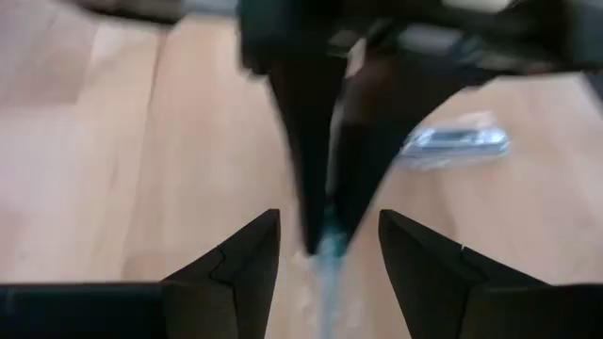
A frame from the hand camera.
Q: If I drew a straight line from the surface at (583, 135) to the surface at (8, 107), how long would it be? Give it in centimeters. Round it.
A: 40
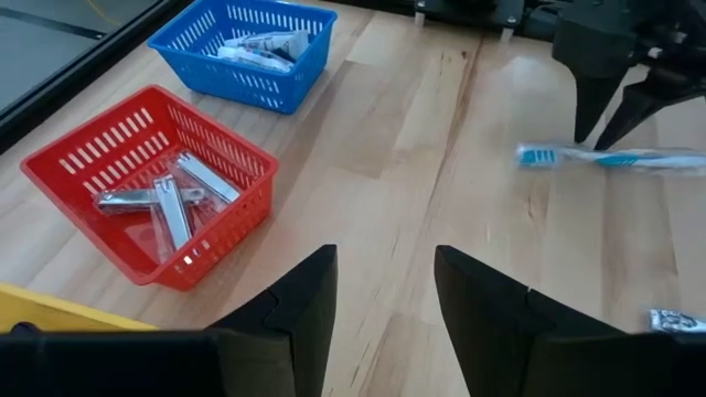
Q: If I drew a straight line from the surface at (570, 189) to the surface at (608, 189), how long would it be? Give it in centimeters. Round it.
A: 3
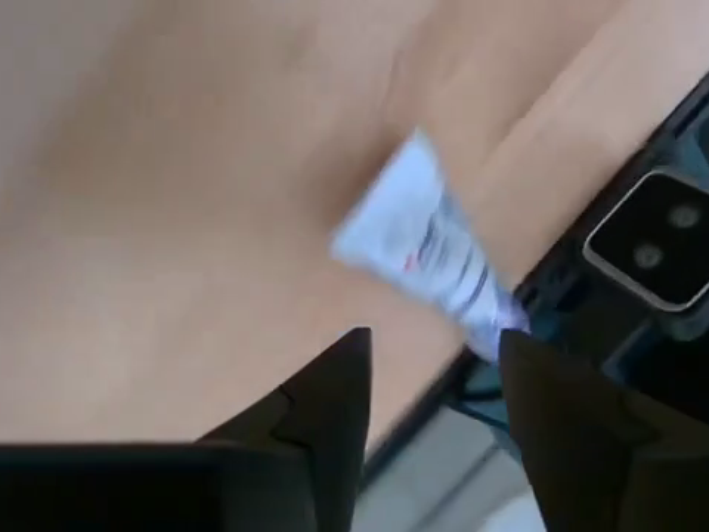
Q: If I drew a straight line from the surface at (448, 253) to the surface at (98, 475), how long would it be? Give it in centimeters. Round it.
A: 12
